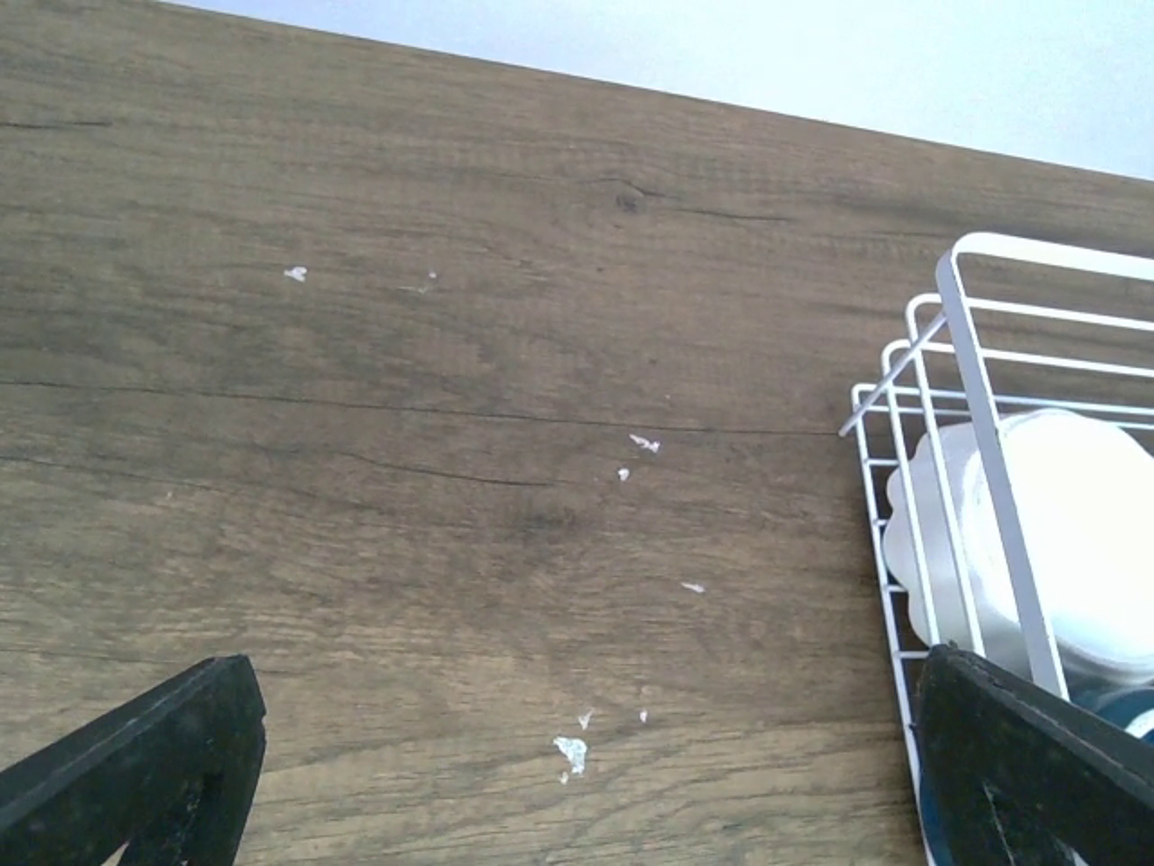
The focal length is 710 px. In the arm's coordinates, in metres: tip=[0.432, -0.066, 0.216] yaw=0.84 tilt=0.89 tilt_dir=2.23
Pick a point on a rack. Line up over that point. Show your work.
Rack: at (891, 405)
Going straight down, the gripper lands at: (480, 741)
Error right in the image ≈ 0.176 m
Error up in the image ≈ 0.139 m
Image right, in the arm's axes = (cos(yaw), sin(yaw)) = (cos(0.84), sin(0.84)) = (0.667, 0.745)
Image up, in the arm's axes = (-sin(yaw), cos(yaw)) = (-0.745, 0.667)
Move = error right × image right + error up × image up = 0.176 × (0.667, 0.745) + 0.139 × (-0.745, 0.667) = (0.014, 0.224) m
Target = tip + move = (0.432, -0.066) + (0.014, 0.224) = (0.446, 0.158) m
Distance to move = √(0.014² + 0.224²) = 0.224 m
Lined up to begin with (within 0.02 m)? 0.224 ≥ 0.02, so no
